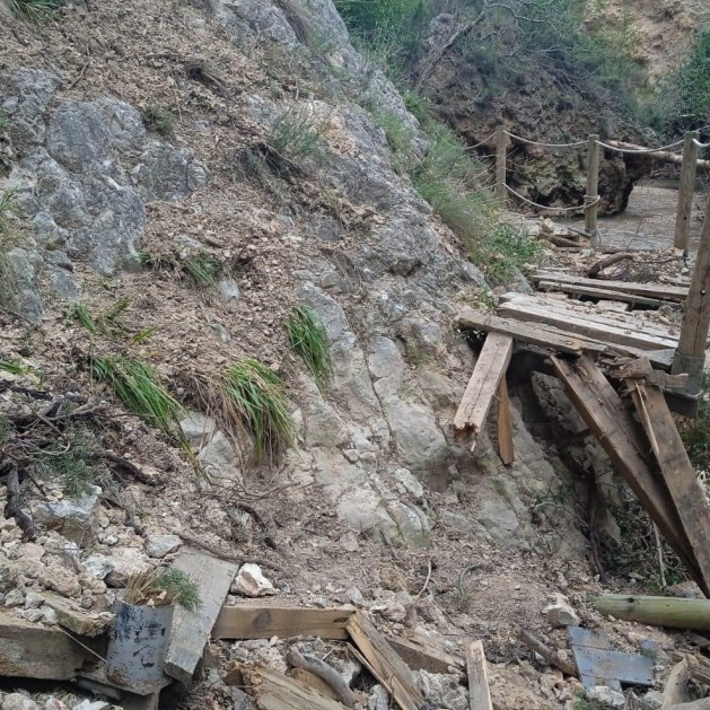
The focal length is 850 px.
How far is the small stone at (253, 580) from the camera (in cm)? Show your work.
Endpoints: (231, 589), (275, 589)
Actual size ≈ 16.3 cm
Apparent size = 275 - 231 = 44 px
Distance from the camera = focal length * actual size / apparent size = 850 * 16.3 / 44 = 314.9 cm
